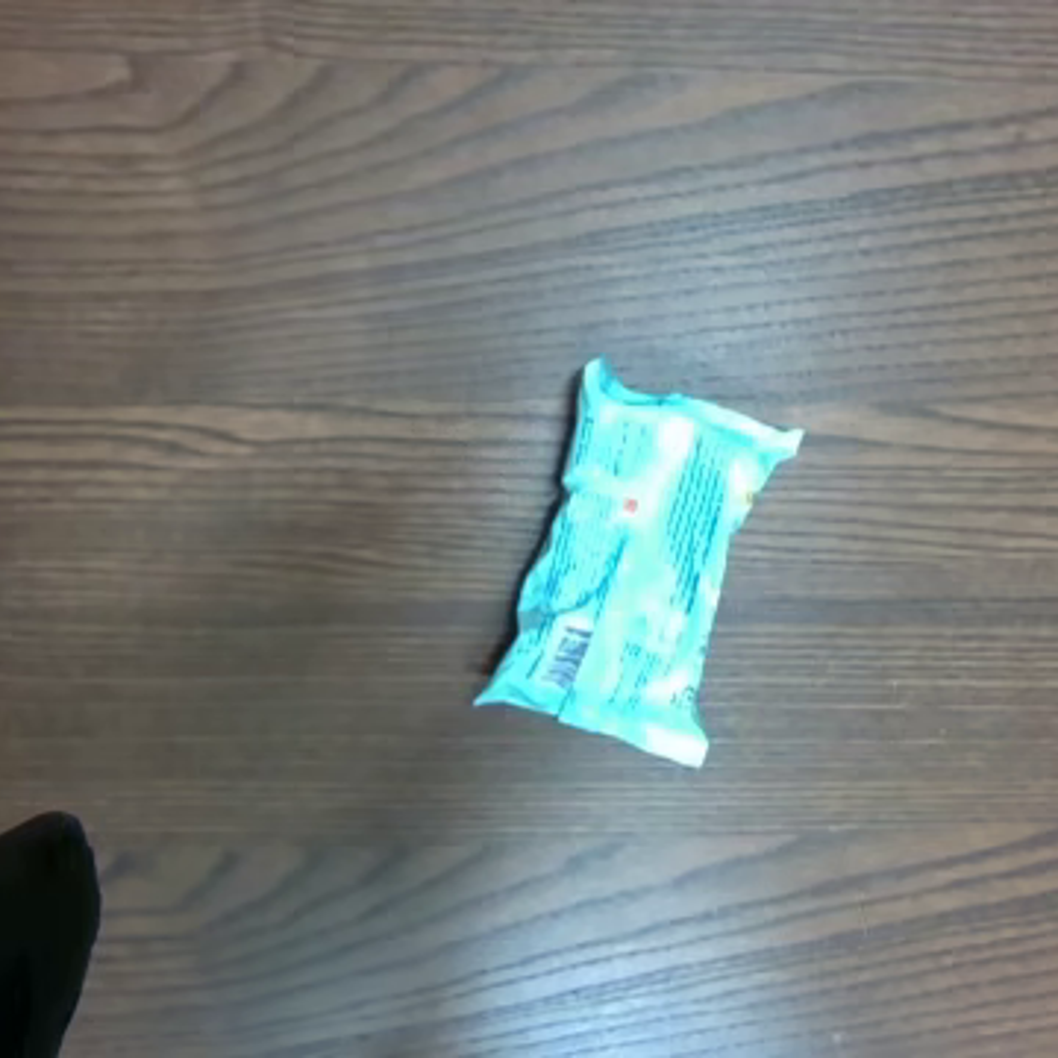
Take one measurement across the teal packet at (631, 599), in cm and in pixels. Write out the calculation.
Physical size: about 12.1 cm
Edge pixels: (589, 729), (698, 400)
Size in the image = sqrt((698 - 589)^2 + (729 - 400)^2) = 347 px
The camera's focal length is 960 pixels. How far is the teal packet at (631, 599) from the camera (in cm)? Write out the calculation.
Depth = focal length * physical size / size in the image = 960 * 12.1 / 347 = 33.5 cm
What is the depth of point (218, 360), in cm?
34.2
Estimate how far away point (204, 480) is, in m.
0.344
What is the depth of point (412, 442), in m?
0.348
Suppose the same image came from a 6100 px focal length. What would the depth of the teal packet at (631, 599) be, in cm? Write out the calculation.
Depth = focal length * physical size / size in the image = 6100 * 12.1 / 347 = 212.7 cm
